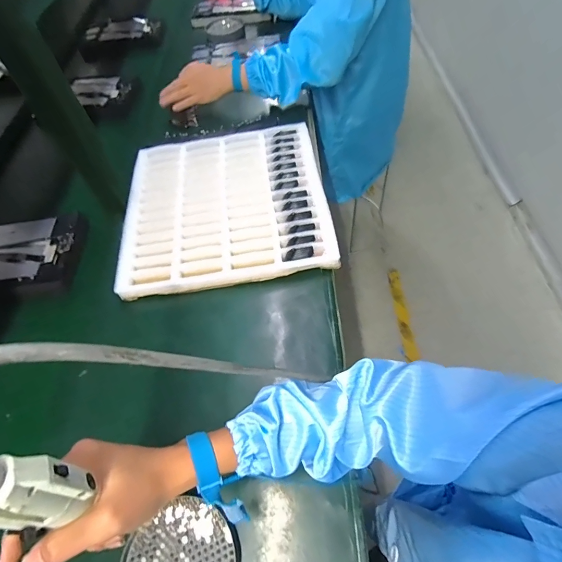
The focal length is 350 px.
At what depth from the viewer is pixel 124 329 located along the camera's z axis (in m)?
0.500

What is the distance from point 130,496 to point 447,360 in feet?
4.574

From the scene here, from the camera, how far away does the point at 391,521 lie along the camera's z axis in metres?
0.473

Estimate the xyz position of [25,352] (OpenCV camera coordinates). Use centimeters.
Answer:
(-11.3, 3.2, 15.3)

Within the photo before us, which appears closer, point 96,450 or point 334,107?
point 96,450

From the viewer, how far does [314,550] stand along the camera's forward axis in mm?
354

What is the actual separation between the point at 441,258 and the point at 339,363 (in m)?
1.155

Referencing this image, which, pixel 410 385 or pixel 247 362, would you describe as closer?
pixel 410 385

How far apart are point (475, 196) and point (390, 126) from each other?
84.8cm

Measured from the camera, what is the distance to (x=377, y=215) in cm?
155.2

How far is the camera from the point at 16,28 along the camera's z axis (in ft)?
1.321

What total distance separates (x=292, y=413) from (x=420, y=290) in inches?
49.64

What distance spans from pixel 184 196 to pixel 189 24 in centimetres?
79.0

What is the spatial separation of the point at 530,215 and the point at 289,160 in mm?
1369

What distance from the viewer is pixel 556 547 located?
0.186m

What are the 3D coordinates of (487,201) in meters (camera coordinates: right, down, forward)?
(0.965, -0.372, 1.621)

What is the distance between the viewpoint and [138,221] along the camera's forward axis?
0.605m

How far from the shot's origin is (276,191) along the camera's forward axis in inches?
23.55

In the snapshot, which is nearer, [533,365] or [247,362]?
[247,362]

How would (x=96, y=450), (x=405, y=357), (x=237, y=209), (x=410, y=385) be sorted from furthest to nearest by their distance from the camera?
(x=405, y=357) > (x=237, y=209) > (x=410, y=385) > (x=96, y=450)

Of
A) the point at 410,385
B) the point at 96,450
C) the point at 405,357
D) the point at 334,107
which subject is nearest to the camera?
the point at 96,450

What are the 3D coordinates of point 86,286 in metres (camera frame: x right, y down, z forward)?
(-0.312, 0.010, 0.557)

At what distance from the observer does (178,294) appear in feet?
1.741
